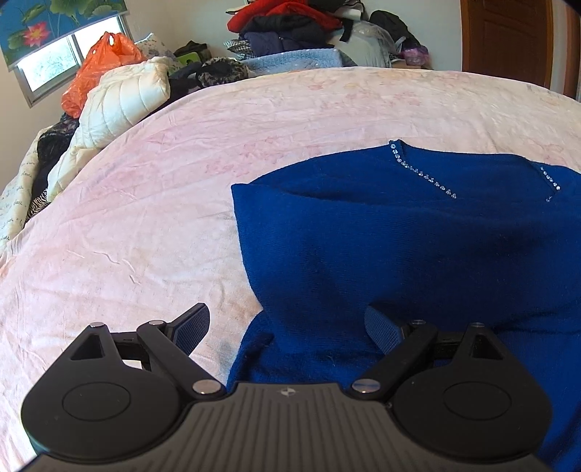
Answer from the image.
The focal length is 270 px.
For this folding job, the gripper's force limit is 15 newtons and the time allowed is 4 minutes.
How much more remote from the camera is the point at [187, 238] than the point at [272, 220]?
38 millimeters
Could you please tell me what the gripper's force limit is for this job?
The gripper's force limit is 15 newtons.
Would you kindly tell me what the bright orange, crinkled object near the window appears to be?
A plastic bag
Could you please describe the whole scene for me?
A dark blue garment with beaded-looking trim lies partly folded on a bed with a pale pink cover. Piles of clothes and other soft items sit along the far and left edges, near a window and a brown door. The black jaws of a gripper are visible at the bottom.
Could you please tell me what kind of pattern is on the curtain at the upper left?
A floral and leaf pattern
